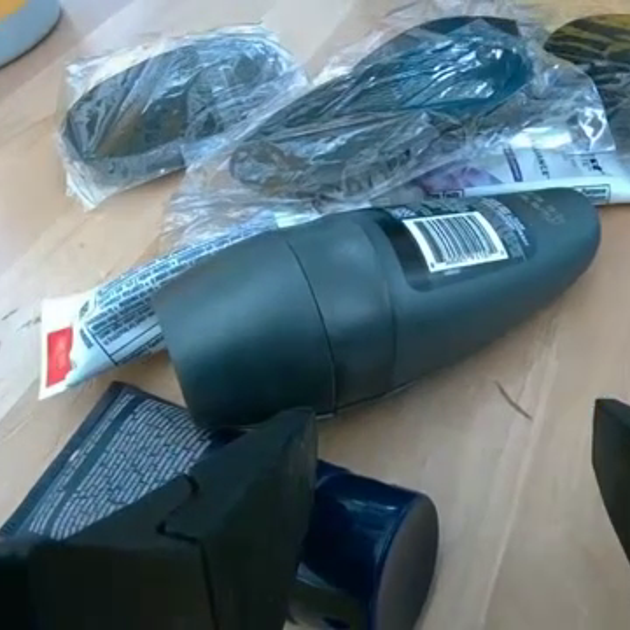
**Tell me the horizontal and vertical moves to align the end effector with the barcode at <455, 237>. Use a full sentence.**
Lining the jaws up with the barcode at <455, 237> requires a translation of 0.003 metres to the right and 0.029 metres up.

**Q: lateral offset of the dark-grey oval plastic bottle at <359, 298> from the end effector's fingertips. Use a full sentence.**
The off-center distance of the dark-grey oval plastic bottle at <359, 298> from the gripper centerline is 0.018 metres to the left.

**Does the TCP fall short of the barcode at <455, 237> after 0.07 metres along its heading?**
no

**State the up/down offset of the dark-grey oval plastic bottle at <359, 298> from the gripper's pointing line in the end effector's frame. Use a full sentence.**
The TCP, moving up or down in the tool frame to center on the dark-grey oval plastic bottle at <359, 298>, needs to go 0.020 metres up.

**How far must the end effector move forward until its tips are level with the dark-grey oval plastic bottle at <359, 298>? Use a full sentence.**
Measured along the approach axis, the fingertips are short of the dark-grey oval plastic bottle at <359, 298> by 0.016 metres.

